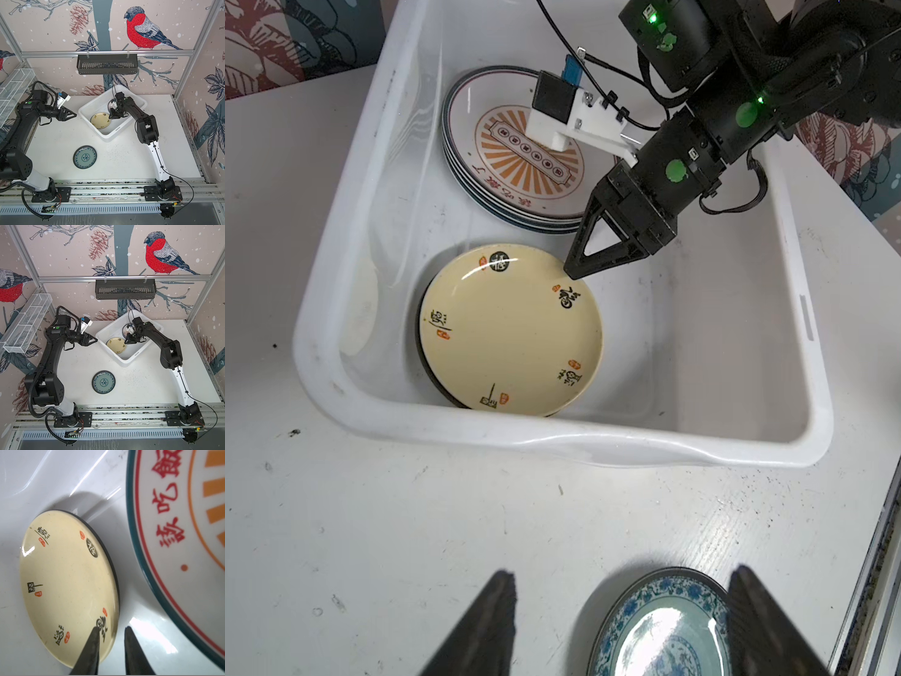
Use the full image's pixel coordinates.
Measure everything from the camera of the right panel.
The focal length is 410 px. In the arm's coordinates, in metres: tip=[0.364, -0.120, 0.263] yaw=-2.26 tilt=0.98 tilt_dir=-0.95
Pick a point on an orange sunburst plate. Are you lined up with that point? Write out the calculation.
Orange sunburst plate: at (526, 163)
Spot straight below the gripper: (491, 576)
Error right in the image ~ -0.015 m (measured parallel to the ground, though from here the point appears right of the landing spot)
Error up in the image ~ 0.347 m
Image right, in the arm's axes = (cos(yaw), sin(yaw)) = (cos(-2.26), sin(-2.26)) = (-0.636, -0.772)
Image up, in the arm's axes = (-sin(yaw), cos(yaw)) = (0.772, -0.636)
Move = error right * image right + error up * image up = -0.015 * (-0.636, -0.772) + 0.347 * (0.772, -0.636) = (0.277, -0.209) m
Goal = tip + move = (0.364, -0.120) + (0.277, -0.209) = (0.641, -0.329) m
Distance to move = sqrt(0.277**2 + (-0.209)**2) = 0.347 m
Lined up (within 0.02 m)? 0.347 >= 0.02, so no
